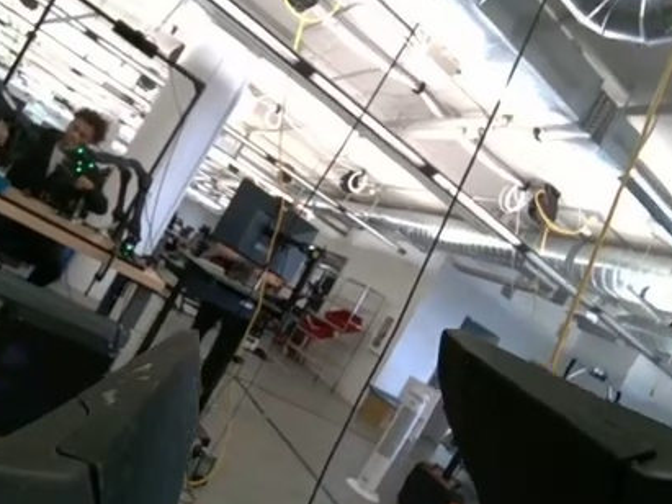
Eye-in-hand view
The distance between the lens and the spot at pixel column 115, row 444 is 0.06 m.
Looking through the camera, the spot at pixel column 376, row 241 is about 5.56 m away.
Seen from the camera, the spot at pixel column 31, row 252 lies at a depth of 2.42 m.
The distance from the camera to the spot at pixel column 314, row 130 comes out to 4.84 m.
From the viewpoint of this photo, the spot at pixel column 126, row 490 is 0.06 m away.
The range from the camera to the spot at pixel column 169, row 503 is 0.08 m.
